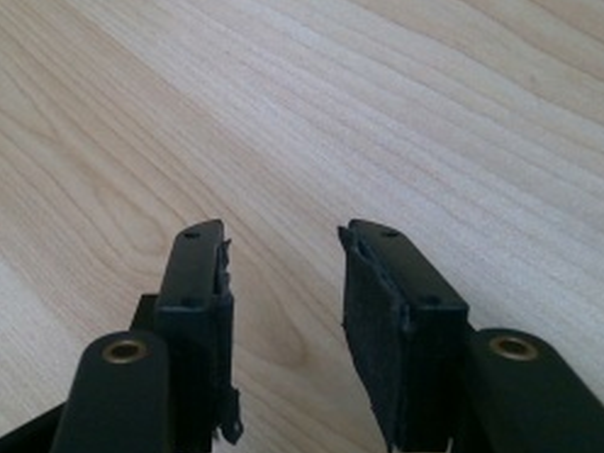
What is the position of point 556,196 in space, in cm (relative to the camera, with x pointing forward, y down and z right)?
(15.0, -0.8, 6.7)

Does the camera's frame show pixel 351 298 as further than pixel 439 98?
No

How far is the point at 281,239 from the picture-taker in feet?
0.485

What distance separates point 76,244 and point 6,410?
0.049 m

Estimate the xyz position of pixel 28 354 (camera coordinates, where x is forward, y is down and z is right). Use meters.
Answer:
(0.138, 0.036, -0.076)

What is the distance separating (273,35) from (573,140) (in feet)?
0.304

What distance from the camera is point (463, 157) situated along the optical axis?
15.4 cm

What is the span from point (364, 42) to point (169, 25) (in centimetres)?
6.4

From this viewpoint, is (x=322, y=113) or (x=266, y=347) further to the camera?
(x=322, y=113)

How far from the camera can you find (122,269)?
14.6 cm

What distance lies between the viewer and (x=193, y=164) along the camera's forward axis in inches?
6.14

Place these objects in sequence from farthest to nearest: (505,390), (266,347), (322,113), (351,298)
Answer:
(322,113), (266,347), (351,298), (505,390)

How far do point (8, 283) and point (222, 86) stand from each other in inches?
3.46

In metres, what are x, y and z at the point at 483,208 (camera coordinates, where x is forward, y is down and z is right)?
(0.149, -0.005, 0.048)

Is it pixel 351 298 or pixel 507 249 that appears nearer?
pixel 351 298

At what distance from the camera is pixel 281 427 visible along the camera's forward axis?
13.2cm

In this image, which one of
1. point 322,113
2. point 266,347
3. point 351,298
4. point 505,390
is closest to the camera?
point 505,390

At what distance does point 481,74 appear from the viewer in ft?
0.535

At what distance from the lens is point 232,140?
15.8 centimetres

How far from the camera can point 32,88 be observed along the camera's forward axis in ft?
0.547

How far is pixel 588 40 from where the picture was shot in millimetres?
166

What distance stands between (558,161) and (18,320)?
157 mm
